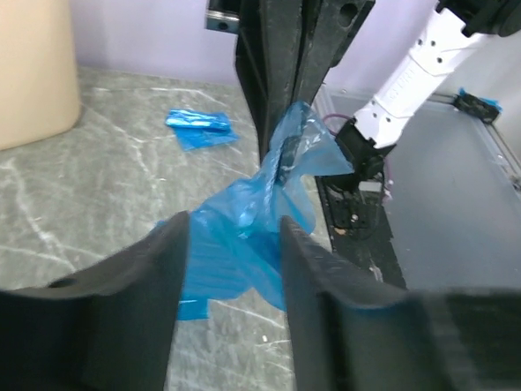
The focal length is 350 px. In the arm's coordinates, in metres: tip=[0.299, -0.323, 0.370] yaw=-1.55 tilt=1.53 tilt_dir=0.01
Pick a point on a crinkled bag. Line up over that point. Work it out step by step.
Crinkled bag: pixel (234, 228)
Spot straight below the gripper: (226, 243)
Error right in the image ≈ 0.002 m
Error up in the image ≈ 0.005 m
Image right, in the arm's axes = (cos(yaw), sin(yaw)) = (cos(-1.55), sin(-1.55)) = (0.021, -1.000)
Image up, in the arm's axes = (-sin(yaw), cos(yaw)) = (1.000, 0.021)
Move = error right * image right + error up * image up = 0.002 * (0.021, -1.000) + 0.005 * (1.000, 0.021) = (0.005, -0.002) m
Target = tip + move = (0.299, -0.323) + (0.005, -0.002) = (0.304, -0.325) m
Distance to move = sqrt(0.005^2 + (-0.002)^2) = 0.005 m
Lined up before moving (within 0.02 m)? 0.005 < 0.02, so yes
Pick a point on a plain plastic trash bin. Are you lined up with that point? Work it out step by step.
Plain plastic trash bin: pixel (22, 81)
Spot straight below the gripper: (226, 243)
Error right in the image ≈ -0.261 m
Error up in the image ≈ 0.301 m
Image right, in the arm's axes = (cos(yaw), sin(yaw)) = (cos(-1.55), sin(-1.55)) = (0.021, -1.000)
Image up, in the arm's axes = (-sin(yaw), cos(yaw)) = (1.000, 0.021)
Move = error right * image right + error up * image up = -0.261 * (0.021, -1.000) + 0.301 * (1.000, 0.021) = (0.296, 0.267) m
Target = tip + move = (0.299, -0.323) + (0.296, 0.267) = (0.595, -0.056) m
Distance to move = sqrt(0.296^2 + 0.267^2) = 0.399 m
Lined up (within 0.02 m)? 0.399 >= 0.02, so no
